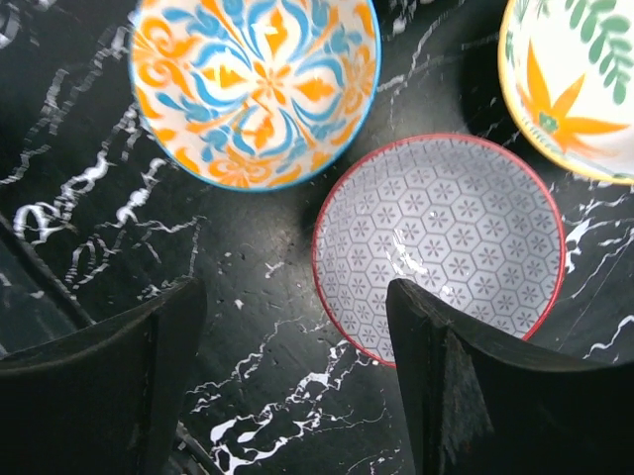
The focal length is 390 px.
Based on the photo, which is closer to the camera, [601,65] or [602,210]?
[601,65]

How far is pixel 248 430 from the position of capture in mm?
276

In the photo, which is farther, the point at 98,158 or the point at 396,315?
the point at 98,158

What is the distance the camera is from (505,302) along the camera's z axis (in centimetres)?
20.2

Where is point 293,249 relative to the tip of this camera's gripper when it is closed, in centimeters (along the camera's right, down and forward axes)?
(-0.7, -1.1, 10.0)

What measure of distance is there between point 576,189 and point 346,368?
177 mm

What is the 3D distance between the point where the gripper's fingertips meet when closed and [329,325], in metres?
0.114

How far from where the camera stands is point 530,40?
19.5 cm

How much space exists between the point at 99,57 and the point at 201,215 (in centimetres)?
11.8

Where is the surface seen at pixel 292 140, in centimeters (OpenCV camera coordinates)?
(-1.4, -5.8, 22.4)

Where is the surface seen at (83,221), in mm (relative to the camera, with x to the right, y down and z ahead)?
(-160, -14, 265)

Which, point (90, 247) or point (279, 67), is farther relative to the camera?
point (90, 247)

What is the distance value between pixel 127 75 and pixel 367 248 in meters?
0.185

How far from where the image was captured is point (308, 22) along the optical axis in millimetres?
210

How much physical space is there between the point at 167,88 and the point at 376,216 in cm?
13.2

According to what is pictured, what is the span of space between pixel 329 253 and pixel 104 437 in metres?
0.138

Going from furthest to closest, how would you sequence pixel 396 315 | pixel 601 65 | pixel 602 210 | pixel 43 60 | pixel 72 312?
pixel 72 312 > pixel 43 60 > pixel 602 210 > pixel 601 65 > pixel 396 315

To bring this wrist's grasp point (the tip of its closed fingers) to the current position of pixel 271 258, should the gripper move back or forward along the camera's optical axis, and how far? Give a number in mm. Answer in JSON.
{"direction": "forward", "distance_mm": 103}

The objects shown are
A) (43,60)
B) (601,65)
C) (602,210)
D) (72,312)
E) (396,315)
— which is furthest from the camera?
(72,312)

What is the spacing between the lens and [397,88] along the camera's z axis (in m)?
0.226

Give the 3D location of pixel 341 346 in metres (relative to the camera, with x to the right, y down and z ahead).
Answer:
(0.016, 0.070, 0.257)

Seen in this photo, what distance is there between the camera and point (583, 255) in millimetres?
228

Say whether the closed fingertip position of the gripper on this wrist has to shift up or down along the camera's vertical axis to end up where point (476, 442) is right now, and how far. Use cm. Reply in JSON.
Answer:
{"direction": "down", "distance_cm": 2.2}

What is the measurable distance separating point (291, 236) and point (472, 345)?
17.7 cm

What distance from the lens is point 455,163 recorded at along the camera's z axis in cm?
19.3

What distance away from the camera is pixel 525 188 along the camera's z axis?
0.178 m

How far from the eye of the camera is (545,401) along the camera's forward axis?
0.053 meters
